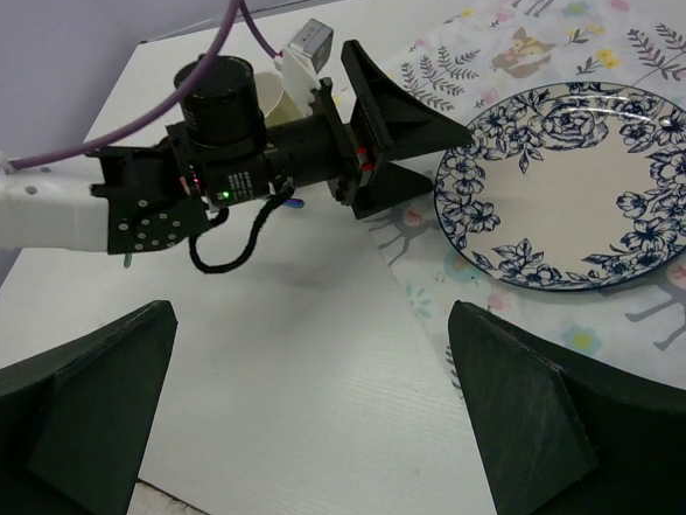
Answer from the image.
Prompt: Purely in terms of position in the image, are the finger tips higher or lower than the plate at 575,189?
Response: lower

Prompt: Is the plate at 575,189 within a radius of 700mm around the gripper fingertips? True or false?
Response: true

